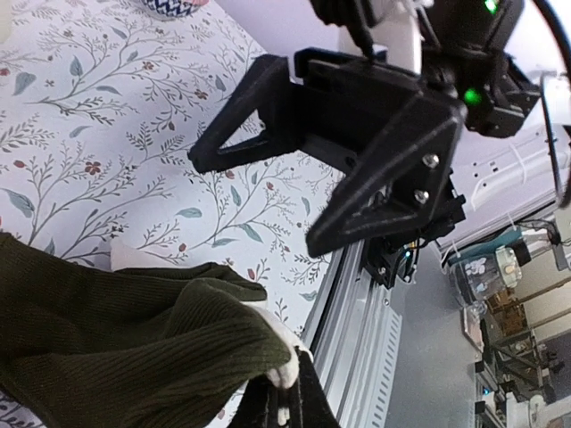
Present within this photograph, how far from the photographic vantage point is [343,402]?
0.27 meters

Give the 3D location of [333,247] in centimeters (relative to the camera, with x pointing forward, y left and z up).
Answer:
(11.5, -1.9, -1.4)

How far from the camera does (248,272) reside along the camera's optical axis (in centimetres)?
27.5

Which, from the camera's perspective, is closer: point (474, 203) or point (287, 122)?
point (287, 122)

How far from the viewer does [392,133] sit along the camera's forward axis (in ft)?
0.36

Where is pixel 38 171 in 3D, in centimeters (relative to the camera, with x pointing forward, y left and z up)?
(17.6, 18.3, 2.9)

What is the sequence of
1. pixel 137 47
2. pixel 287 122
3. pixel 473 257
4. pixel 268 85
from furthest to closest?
pixel 473 257, pixel 137 47, pixel 287 122, pixel 268 85

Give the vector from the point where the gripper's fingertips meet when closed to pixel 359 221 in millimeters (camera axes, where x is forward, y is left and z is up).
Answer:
(29, -31, 47)

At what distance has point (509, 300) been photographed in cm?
386.4

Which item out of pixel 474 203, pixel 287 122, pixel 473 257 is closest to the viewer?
pixel 287 122

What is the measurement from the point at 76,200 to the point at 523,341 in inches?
155.51

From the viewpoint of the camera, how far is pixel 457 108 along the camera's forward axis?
106mm

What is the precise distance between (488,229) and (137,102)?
2.424ft

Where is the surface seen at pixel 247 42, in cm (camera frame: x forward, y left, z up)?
(50.7, 6.6, 31.3)

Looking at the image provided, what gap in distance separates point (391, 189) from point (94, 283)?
0.18 metres

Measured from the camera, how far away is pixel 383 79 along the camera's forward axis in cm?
12.8

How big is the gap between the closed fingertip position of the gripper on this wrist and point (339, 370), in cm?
23.7

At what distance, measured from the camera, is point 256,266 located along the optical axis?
0.29m

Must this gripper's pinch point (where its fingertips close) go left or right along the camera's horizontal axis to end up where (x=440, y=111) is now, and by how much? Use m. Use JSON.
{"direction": "right", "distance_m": 0.062}

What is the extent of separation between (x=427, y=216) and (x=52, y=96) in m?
0.30

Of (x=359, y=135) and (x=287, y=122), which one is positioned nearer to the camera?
(x=359, y=135)

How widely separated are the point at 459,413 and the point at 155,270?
597 mm

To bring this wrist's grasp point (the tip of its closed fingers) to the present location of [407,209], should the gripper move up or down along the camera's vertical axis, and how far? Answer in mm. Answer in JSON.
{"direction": "up", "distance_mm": 52}

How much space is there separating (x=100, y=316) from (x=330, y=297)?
0.816ft

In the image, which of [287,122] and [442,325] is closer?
[287,122]

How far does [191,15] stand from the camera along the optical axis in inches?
16.58

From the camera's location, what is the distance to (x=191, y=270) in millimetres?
211
